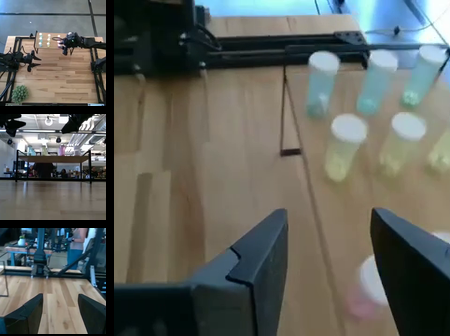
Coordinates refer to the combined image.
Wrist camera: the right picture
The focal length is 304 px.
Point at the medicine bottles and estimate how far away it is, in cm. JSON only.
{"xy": [393, 140], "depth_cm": 24.0}
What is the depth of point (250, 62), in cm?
57.4
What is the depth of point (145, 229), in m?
0.376
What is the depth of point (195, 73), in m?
0.553
